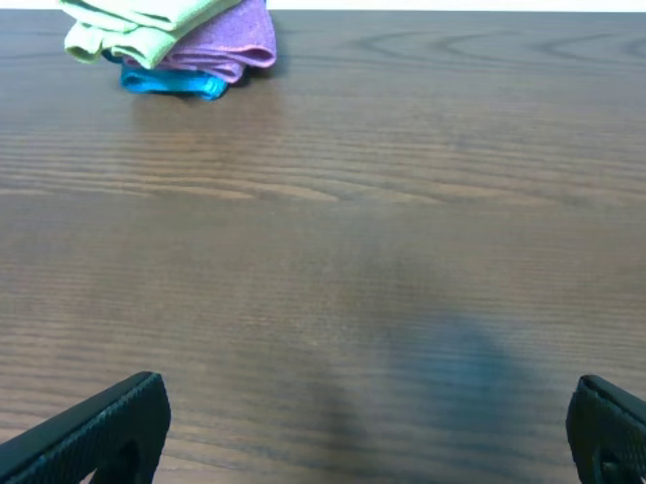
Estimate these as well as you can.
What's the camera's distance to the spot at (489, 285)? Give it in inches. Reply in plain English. From where the picture was taken, the spot at (489, 285) is about 10.1 inches away.
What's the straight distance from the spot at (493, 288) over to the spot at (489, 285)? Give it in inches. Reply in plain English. Measured in 3D, the distance from the spot at (493, 288) to the spot at (489, 285) is 0.1 inches.
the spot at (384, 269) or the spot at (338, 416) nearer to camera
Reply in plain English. Of the spot at (384, 269) and the spot at (338, 416), the shallower in depth is the spot at (338, 416).
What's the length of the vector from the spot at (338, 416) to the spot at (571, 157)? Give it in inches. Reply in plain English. The straight-line distance between the spot at (338, 416) and the spot at (571, 157) is 10.5 inches.
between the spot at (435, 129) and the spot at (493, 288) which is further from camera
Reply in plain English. Of the spot at (435, 129) and the spot at (493, 288), the one sitting further away is the spot at (435, 129).
